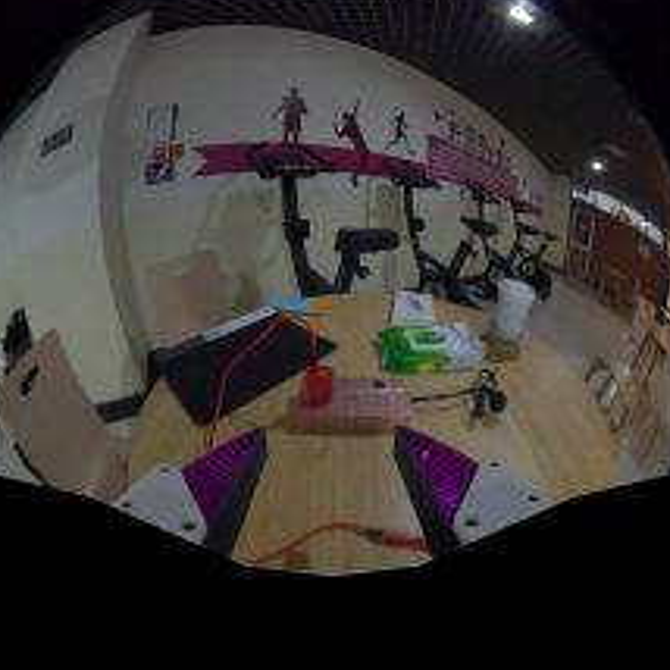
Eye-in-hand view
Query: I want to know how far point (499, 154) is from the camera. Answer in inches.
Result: About 114.5 in from the camera.
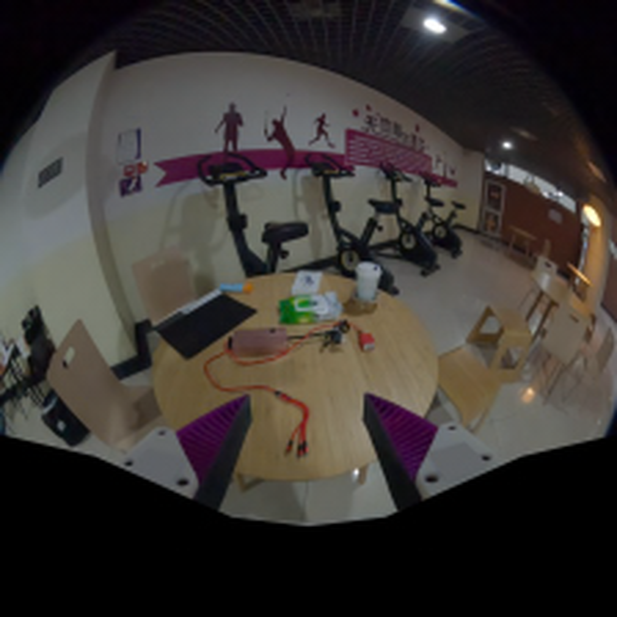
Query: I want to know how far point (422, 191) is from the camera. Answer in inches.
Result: About 161.4 in from the camera.
